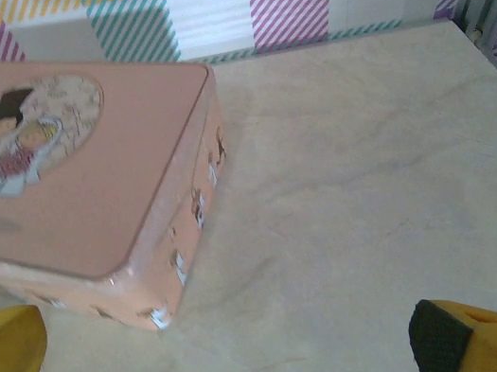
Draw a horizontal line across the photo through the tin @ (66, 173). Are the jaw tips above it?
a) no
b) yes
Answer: a
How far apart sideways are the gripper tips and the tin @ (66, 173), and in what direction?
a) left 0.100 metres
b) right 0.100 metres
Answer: a
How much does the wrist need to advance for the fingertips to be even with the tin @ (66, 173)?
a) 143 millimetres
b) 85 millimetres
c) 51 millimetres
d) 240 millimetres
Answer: a
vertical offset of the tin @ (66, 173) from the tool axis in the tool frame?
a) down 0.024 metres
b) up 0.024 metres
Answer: a
